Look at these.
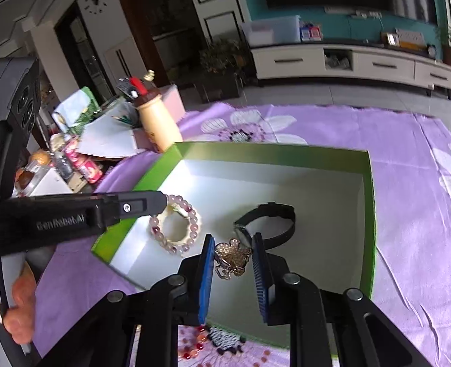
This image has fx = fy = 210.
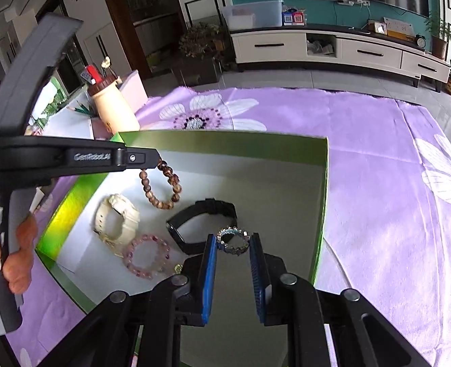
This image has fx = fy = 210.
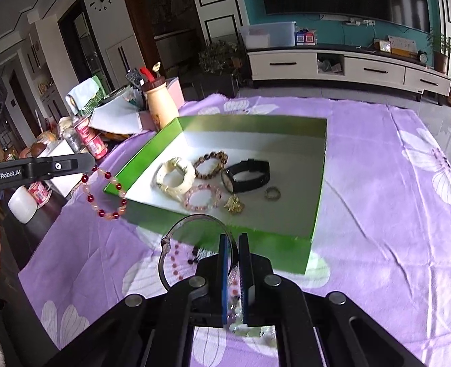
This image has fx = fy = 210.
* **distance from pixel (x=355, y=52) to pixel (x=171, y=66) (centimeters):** 264.9
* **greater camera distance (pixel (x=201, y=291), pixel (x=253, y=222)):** pixel (x=253, y=222)
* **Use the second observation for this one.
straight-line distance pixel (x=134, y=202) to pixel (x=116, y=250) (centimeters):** 7.6
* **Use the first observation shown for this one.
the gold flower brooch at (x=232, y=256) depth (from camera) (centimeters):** 12.4
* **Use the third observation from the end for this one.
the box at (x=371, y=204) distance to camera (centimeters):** 15.3
